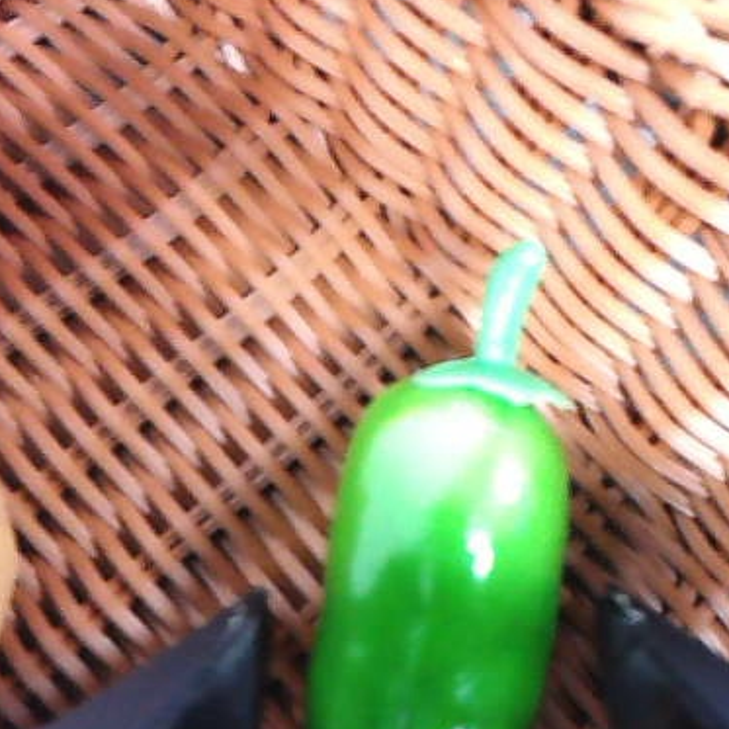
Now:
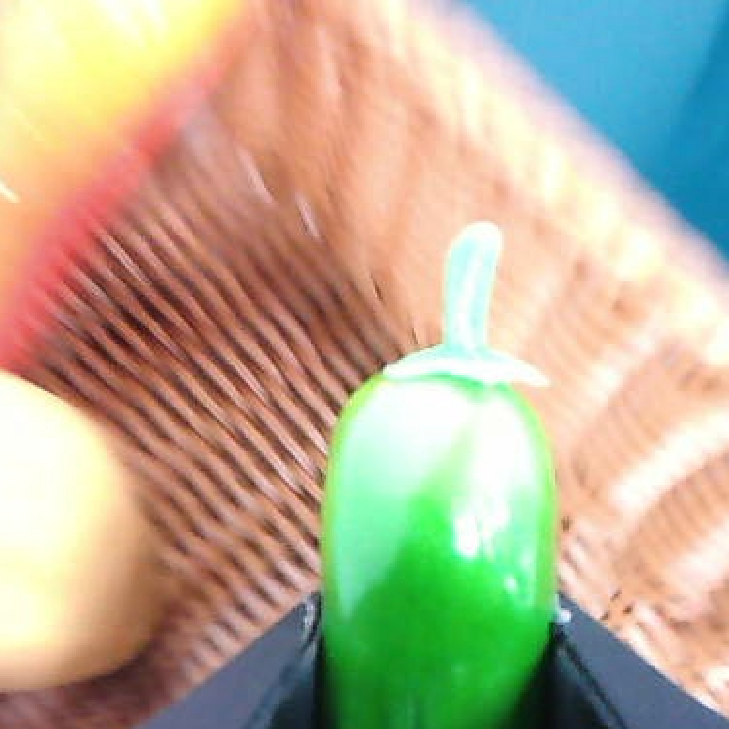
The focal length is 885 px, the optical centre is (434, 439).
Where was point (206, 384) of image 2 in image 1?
[86, 289]
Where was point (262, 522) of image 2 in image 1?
[171, 487]
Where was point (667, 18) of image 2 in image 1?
out of view
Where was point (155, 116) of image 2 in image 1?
out of view
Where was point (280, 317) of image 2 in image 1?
[191, 192]
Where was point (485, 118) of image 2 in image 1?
out of view
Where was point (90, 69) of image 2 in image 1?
out of view
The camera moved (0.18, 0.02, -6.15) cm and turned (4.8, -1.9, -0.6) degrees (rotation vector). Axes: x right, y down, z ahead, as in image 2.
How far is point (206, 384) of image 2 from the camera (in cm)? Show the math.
Match in image 1: (86, 289)
Lens distortion: small
With the camera's turn undone = (86, 289) rotated by (-4.8, 1.9, 0.6) degrees = (124, 362)
Disparity in x = 124 - 206 = -82 px
Pixels from centre = 124 - 434 = -310 px
Depth = (focal length * move right - pixels from centre * move ahead) / disparity = (885 * 0.18 - (-310) * (-6.15)) / (-82) = (159.3 - 1906.5) / (-82) = -1747.2 / (-82) = 21.3 cm
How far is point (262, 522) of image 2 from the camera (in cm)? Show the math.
Match in image 1: (171, 487)
Lens distortion: small
With the camera's turn undone = (171, 487) rotated by (-4.8, 1.9, 0.6) degrees = (200, 558)
Disparity in x = 200 - 262 = -62 px
Pixels from centre = 200 - 434 = -234 px
Depth = (focal length * move right - pixels from centre * move ahead) / disparity = (885 * 0.18 - (-234) * (-6.15)) / (-62) = (159.3 - 1439.1) / (-62) = -1279.8 / (-62) = 20.6 cm
